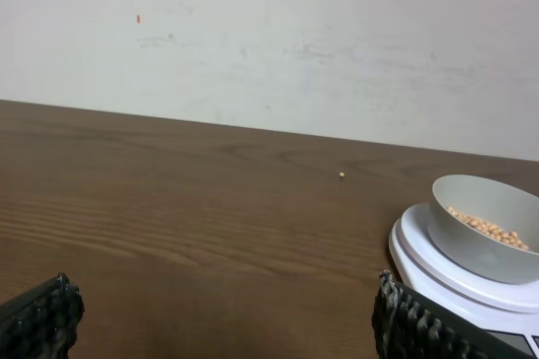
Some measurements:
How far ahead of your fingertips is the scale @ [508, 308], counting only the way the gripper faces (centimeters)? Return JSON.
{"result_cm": 12.9}
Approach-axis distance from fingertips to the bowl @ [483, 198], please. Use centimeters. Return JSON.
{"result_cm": 23.1}
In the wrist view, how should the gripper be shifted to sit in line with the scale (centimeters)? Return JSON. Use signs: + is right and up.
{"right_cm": 23.3, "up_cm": -14.2}
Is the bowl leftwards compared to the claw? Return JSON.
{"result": false}
